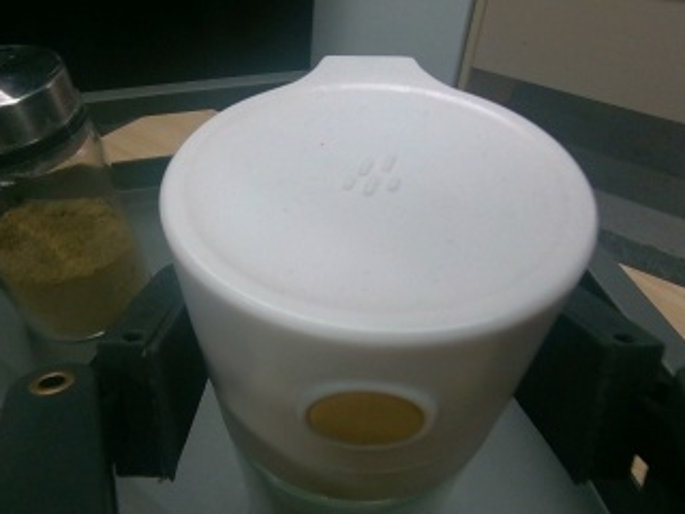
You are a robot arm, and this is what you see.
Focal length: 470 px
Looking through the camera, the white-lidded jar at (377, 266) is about 5.1 centimetres away.
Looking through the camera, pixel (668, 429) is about 6.4 centimetres away.
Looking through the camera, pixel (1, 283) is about 16.4 centimetres away.
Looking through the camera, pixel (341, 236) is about 5.4 centimetres away.
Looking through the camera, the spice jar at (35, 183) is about 13.4 centimetres away.
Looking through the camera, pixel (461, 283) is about 5.0 centimetres away.
